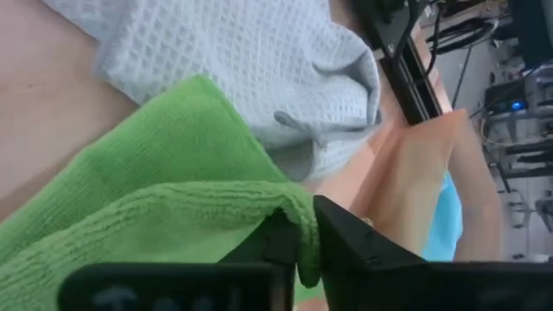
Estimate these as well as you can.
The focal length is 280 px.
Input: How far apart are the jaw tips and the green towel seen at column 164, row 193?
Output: Roughly 2.0 inches
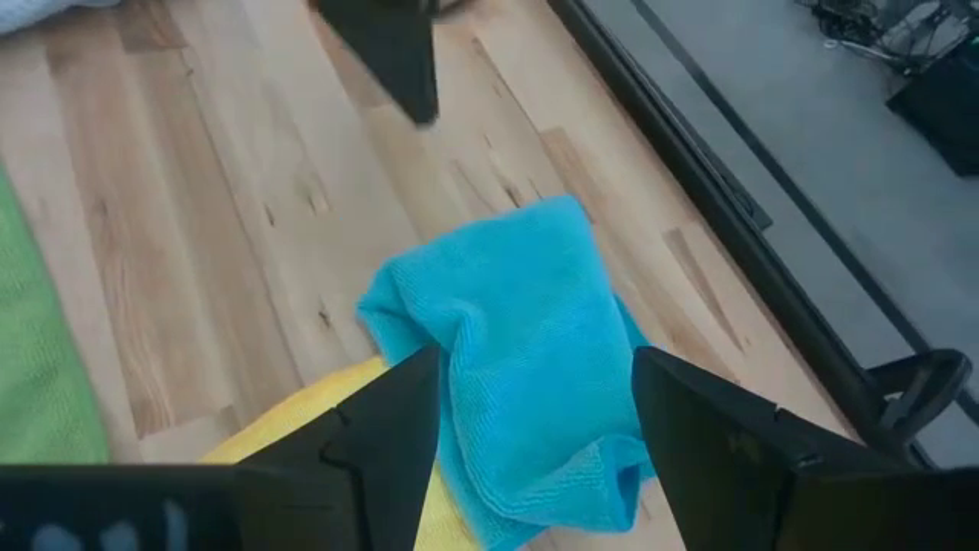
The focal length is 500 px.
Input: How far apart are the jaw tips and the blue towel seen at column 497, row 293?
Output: Roughly 7.1 inches
